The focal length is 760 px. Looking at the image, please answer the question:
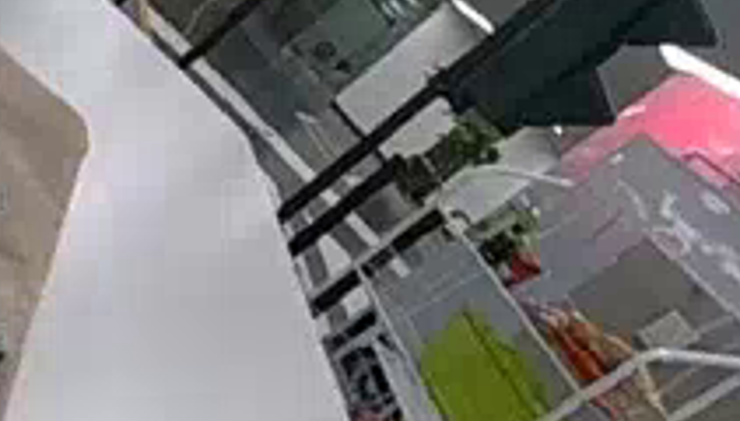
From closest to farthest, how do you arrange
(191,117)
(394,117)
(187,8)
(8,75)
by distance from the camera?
(8,75) → (191,117) → (394,117) → (187,8)

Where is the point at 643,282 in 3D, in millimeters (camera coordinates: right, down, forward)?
(808, 217, 2451)

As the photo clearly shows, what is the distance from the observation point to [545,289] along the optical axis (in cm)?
253.4

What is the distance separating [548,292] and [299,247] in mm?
850

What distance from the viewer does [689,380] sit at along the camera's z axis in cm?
205.9

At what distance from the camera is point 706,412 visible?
2109 mm

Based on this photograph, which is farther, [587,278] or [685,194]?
[587,278]

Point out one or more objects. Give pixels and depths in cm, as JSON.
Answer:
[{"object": "creased towel", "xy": [22, 166], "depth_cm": 39.3}]

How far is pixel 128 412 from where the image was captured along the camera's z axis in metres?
0.376

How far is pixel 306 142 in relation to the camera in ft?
25.524

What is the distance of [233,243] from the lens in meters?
0.709

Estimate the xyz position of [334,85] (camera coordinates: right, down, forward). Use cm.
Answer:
(-50.2, -164.6, 1012.2)

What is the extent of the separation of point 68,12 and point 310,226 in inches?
78.07

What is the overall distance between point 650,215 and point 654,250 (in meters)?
0.509

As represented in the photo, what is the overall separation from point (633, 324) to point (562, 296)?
0.842 ft

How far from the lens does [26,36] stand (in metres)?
0.609

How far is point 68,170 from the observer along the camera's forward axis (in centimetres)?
43.5

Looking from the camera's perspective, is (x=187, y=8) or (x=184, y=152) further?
(x=187, y=8)
